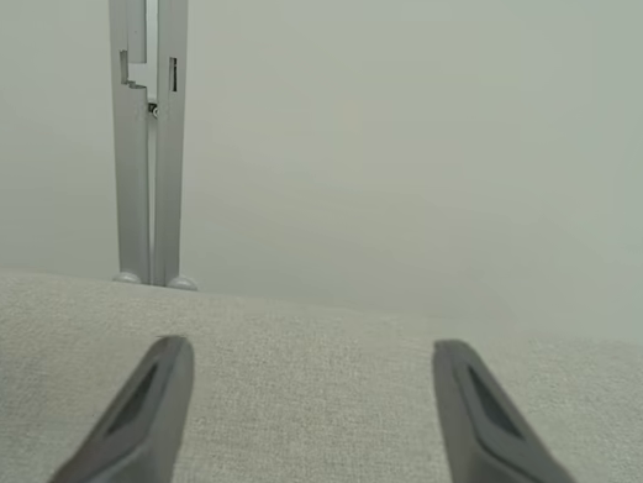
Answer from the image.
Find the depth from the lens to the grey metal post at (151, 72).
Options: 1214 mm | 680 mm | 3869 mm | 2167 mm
680 mm
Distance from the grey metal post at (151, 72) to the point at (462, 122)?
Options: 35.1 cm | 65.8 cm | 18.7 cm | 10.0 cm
35.1 cm
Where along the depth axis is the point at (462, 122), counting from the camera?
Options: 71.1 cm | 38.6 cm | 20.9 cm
71.1 cm
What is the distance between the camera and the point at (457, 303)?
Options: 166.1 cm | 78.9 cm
78.9 cm
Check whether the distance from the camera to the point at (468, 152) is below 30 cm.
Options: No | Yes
No
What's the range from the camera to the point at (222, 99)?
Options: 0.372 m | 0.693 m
0.693 m
